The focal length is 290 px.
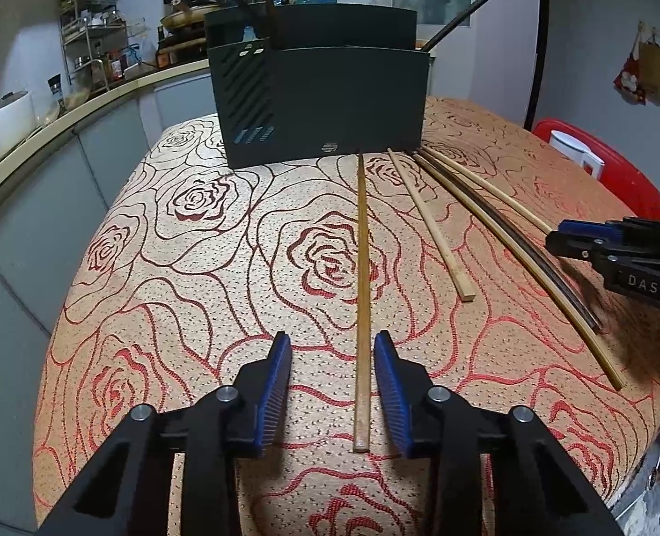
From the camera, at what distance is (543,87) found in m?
1.45

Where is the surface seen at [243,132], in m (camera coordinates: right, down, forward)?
(-0.082, -0.129, 0.245)

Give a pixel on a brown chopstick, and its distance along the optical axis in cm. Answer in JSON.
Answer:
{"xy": [361, 287], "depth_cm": 15.6}

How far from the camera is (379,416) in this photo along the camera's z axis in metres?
0.11

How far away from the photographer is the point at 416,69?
0.22m

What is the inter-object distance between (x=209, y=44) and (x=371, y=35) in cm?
16.2

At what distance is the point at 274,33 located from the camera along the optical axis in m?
0.18

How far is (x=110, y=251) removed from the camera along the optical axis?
0.612ft

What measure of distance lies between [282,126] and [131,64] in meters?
1.42

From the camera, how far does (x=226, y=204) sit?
0.723 ft

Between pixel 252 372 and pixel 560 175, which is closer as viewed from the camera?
pixel 252 372

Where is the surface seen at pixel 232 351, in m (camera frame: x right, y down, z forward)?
(-0.047, 0.040, 0.129)

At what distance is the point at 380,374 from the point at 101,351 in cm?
15.3

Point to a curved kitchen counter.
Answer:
(65, 124)

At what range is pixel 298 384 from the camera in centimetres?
11.8

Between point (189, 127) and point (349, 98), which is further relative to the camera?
point (189, 127)

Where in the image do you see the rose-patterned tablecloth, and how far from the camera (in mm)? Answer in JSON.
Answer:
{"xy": [179, 287], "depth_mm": 158}

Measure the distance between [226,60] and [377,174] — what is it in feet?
0.57

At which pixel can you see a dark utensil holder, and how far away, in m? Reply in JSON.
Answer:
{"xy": [326, 99], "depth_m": 0.236}

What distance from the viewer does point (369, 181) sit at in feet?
0.78

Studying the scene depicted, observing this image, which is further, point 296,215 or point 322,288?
point 296,215
